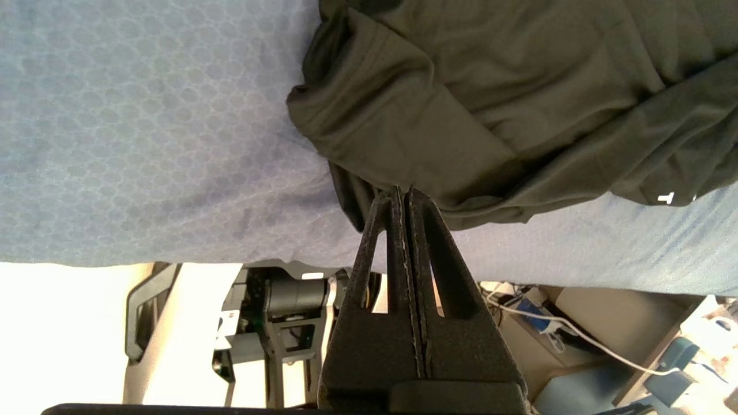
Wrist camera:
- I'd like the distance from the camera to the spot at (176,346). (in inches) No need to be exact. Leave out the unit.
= 26
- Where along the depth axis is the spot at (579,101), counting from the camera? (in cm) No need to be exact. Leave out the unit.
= 25
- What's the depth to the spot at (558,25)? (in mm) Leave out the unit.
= 220
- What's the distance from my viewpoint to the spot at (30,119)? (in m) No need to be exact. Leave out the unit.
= 0.15
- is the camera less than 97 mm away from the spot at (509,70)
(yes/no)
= No.
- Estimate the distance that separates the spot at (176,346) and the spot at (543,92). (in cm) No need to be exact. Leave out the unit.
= 68
